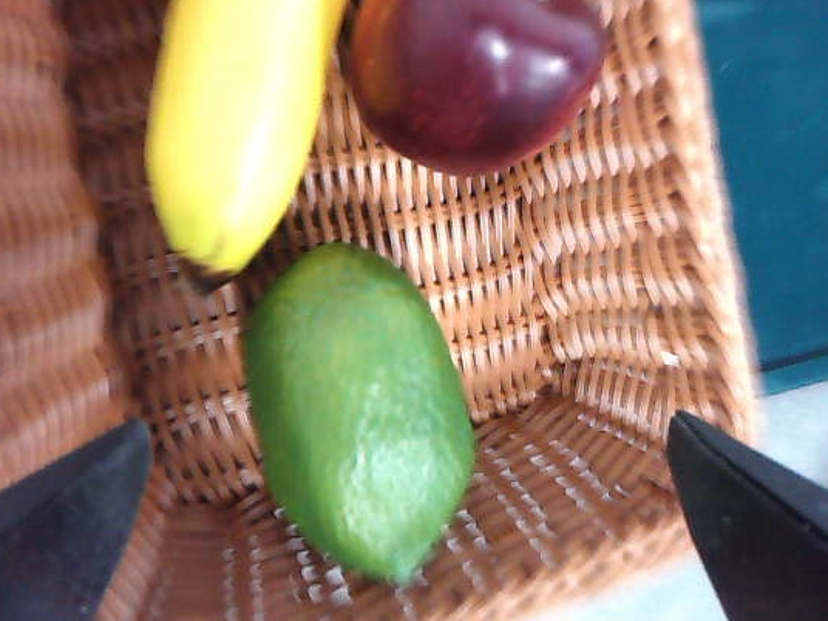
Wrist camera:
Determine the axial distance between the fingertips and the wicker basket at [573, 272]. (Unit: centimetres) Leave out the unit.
10.6
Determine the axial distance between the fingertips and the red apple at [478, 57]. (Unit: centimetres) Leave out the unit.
6.9
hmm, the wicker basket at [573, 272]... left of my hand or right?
right
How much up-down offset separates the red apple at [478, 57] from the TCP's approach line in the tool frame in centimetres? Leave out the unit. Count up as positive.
+5.9
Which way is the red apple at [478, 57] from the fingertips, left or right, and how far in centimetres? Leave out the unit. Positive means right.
+1.5
